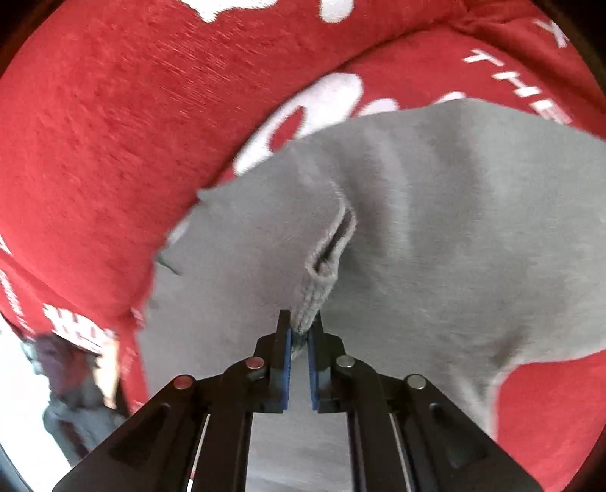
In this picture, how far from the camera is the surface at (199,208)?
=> 24.1cm
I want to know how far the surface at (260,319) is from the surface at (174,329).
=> 15.7cm
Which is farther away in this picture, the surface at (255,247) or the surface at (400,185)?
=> the surface at (255,247)
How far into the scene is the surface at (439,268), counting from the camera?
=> 10.2cm
